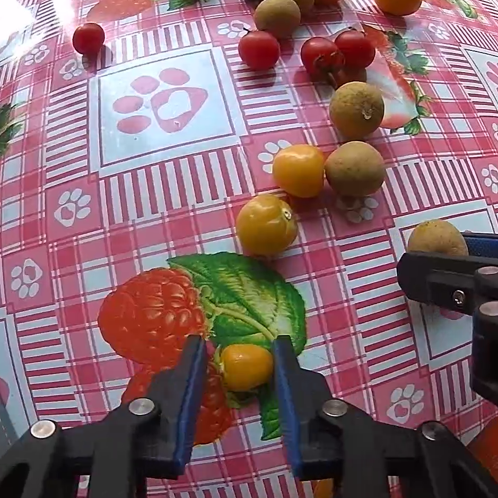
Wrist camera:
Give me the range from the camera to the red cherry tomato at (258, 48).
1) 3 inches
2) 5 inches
2) 5 inches
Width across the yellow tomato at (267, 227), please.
1 inch
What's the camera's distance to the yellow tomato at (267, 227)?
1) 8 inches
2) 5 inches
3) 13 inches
2) 5 inches
